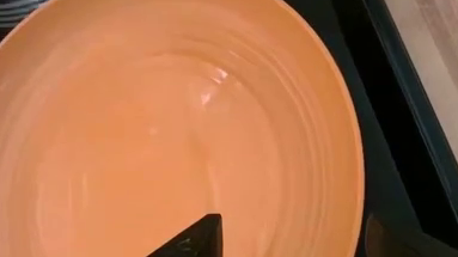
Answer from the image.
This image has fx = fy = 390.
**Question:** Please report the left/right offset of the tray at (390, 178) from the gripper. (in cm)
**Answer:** 5.3 cm right.

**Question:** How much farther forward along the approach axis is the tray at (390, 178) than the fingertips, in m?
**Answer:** About 0.082 m.

